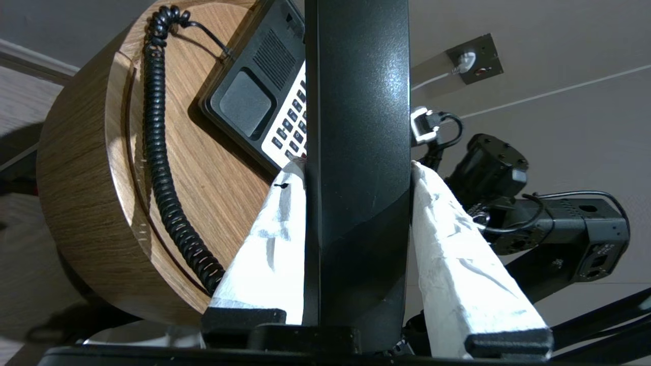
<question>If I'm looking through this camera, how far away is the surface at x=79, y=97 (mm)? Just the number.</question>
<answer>292</answer>
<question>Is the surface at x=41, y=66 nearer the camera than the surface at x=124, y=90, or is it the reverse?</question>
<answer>surface at x=124, y=90</answer>
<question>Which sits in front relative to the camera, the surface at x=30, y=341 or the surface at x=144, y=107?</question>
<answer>surface at x=144, y=107</answer>
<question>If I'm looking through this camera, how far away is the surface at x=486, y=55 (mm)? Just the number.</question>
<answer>742</answer>
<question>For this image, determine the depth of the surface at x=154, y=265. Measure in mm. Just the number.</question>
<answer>262</answer>
